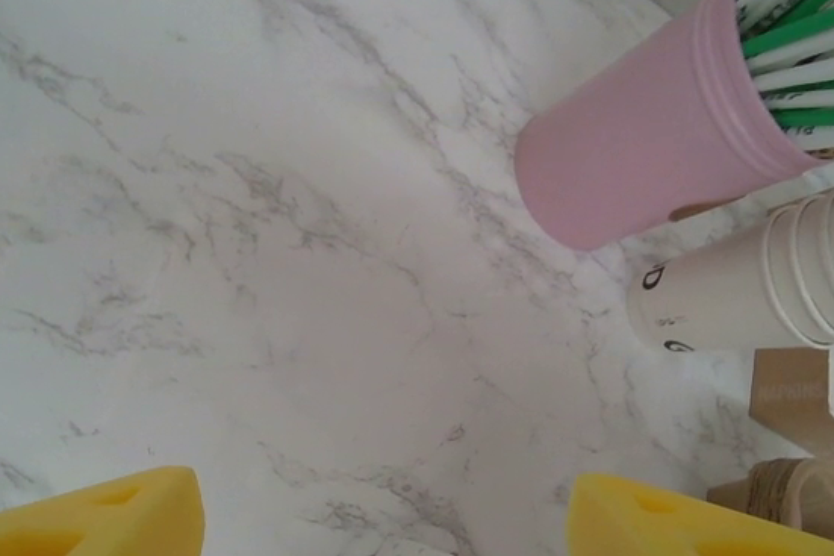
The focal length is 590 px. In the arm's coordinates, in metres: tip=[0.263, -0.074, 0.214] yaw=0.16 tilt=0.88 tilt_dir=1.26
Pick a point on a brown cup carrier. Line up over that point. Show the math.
Brown cup carrier: pixel (812, 494)
Where the gripper would land: (177, 476)
Error right in the picture ~ 0.389 m
Error up in the picture ~ -0.009 m
Picture right, in the arm's axes = (cos(yaw), sin(yaw)) = (cos(0.16), sin(0.16)) = (0.987, 0.159)
Picture up, in the arm's axes = (-sin(yaw), cos(yaw)) = (-0.159, 0.987)
Move = error right * picture right + error up * picture up = 0.389 * (0.987, 0.159) + (-0.009) * (-0.159, 0.987) = (0.385, 0.053) m
New position = tip + move = (0.263, -0.074) + (0.385, 0.053) = (0.648, -0.021) m
Distance to move = sqrt(0.385**2 + 0.053**2) = 0.389 m
Lined up before moving (within 0.02 m)? 0.389 >= 0.02, so no
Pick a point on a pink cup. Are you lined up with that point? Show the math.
Pink cup: pixel (666, 134)
Where the gripper would land: (177, 476)
Error right in the picture ~ 0.213 m
Error up in the picture ~ 0.177 m
Picture right, in the arm's axes = (cos(yaw), sin(yaw)) = (cos(0.16), sin(0.16)) = (0.987, 0.159)
Picture up, in the arm's axes = (-sin(yaw), cos(yaw)) = (-0.159, 0.987)
Move = error right * picture right + error up * picture up = 0.213 * (0.987, 0.159) + 0.177 * (-0.159, 0.987) = (0.182, 0.209) m
New position = tip + move = (0.263, -0.074) + (0.182, 0.209) = (0.445, 0.135) m
Distance to move = sqrt(0.182**2 + 0.209**2) = 0.277 m
Lined up (within 0.02 m)? 0.277 >= 0.02, so no
